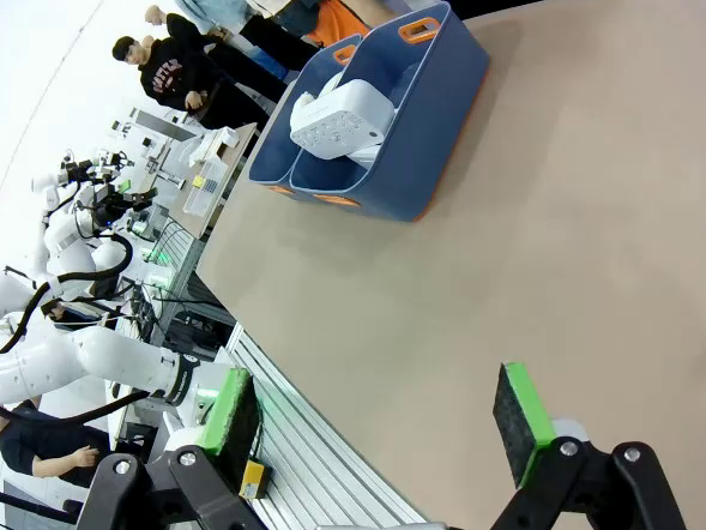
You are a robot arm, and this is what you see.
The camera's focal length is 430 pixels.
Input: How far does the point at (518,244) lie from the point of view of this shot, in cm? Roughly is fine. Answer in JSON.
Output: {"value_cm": 37}
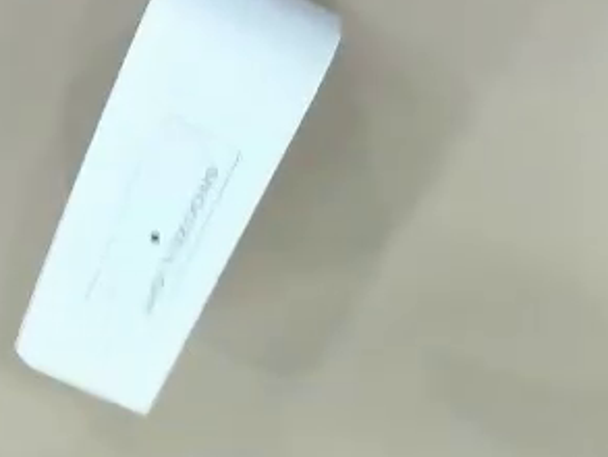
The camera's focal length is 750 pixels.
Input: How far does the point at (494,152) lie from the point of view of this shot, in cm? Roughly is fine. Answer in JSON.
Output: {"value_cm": 26}
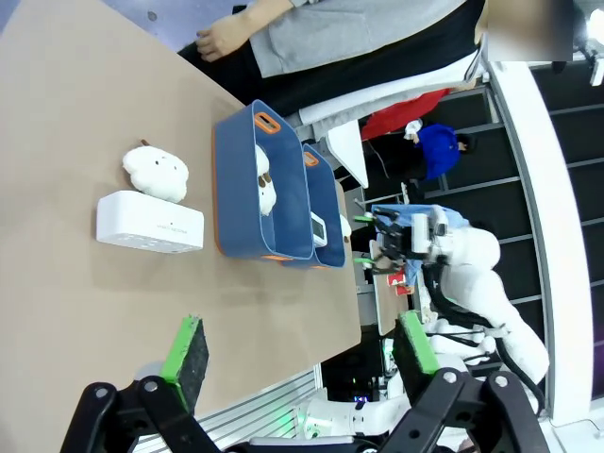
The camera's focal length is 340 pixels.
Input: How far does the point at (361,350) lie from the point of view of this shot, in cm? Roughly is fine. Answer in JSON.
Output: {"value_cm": 206}
